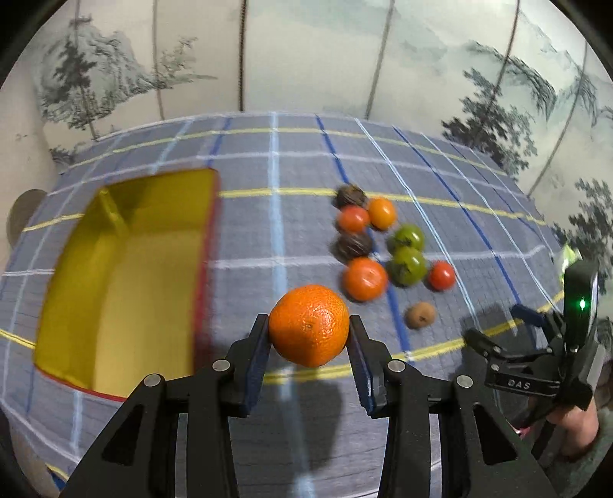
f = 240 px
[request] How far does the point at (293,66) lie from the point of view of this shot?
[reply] 62.7 cm from the camera.
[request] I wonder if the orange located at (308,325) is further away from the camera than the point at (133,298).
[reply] no
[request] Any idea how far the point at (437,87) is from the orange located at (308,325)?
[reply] My estimate is 100.5 cm.
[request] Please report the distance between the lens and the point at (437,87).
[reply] 62.3 cm from the camera.
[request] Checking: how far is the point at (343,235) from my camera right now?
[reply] The depth is 22.4 cm.
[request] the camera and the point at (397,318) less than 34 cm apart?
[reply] yes
